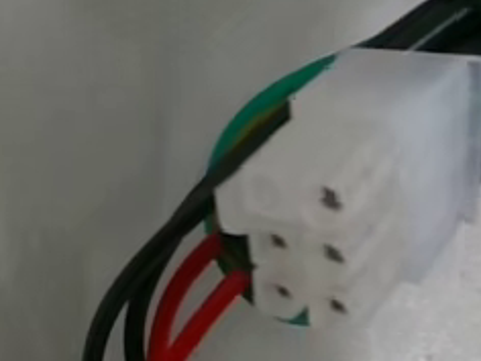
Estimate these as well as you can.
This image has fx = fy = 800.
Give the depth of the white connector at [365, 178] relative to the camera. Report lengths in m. The white connector at [365, 178] sits about 0.052 m away.
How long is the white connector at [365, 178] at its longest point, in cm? Probably 2.4 cm.
